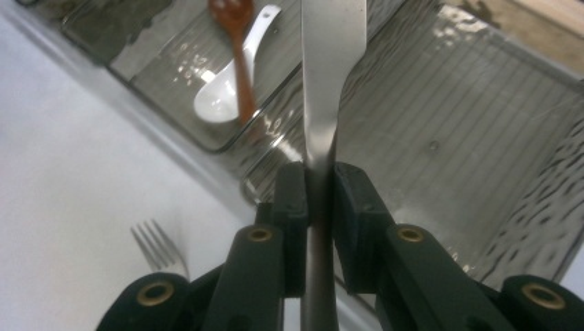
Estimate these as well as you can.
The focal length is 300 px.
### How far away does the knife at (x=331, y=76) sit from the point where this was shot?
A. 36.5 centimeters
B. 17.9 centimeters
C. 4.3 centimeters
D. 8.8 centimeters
D.

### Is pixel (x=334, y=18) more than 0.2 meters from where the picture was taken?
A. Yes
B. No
B.

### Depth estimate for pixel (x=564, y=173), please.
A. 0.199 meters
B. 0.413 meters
A.

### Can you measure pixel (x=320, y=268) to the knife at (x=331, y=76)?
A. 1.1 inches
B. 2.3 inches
B.

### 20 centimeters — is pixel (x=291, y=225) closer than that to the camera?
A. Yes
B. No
A.

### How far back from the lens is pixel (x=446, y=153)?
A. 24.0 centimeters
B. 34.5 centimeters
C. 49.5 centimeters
A.

